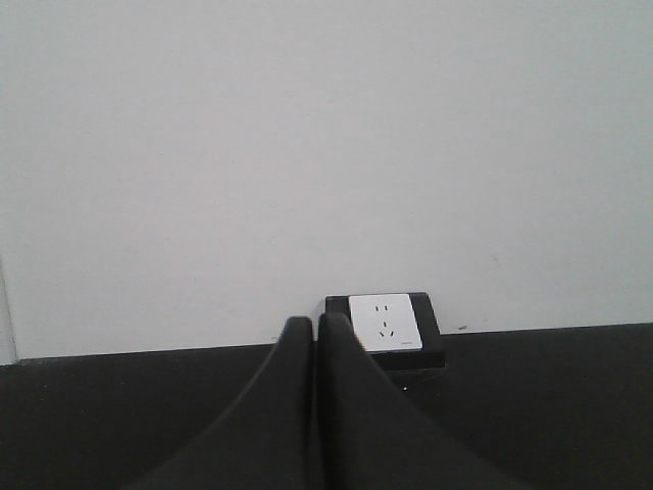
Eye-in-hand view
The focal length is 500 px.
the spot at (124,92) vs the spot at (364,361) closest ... the spot at (364,361)
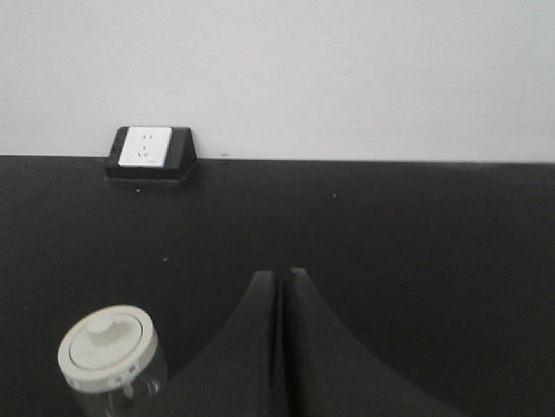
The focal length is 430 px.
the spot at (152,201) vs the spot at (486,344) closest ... the spot at (486,344)
